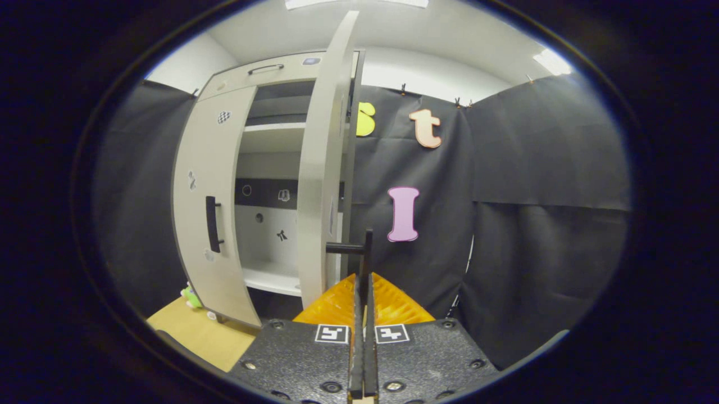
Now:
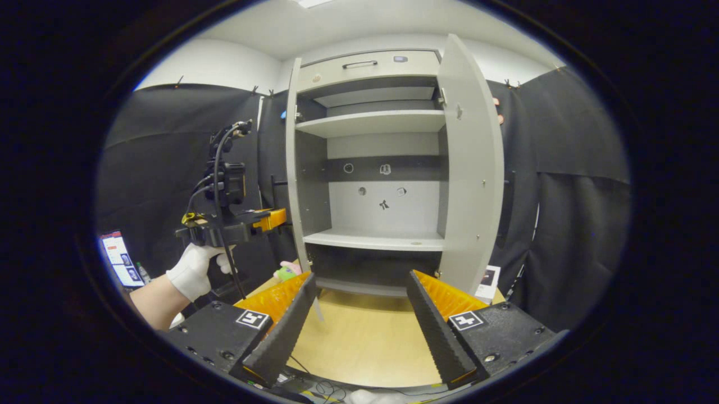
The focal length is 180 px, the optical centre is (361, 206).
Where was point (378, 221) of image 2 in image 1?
[275, 254]
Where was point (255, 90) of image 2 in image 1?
[194, 92]
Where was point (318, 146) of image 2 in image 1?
hidden
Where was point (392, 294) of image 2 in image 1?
hidden
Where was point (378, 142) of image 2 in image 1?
[280, 162]
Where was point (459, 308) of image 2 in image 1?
on the gripper
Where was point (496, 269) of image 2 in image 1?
hidden
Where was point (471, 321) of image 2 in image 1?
on the gripper
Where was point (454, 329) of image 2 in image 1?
on the gripper
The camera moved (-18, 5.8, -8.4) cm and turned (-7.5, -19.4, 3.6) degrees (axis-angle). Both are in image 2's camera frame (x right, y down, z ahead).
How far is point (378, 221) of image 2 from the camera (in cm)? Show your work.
Match in image 1: (275, 254)
Lens distortion: too large to triangulate
Estimated depth ≈ 86.1 cm
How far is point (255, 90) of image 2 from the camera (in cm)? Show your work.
Match in image 1: (194, 92)
Lens distortion: too large to triangulate
Estimated depth ≈ 81.8 cm
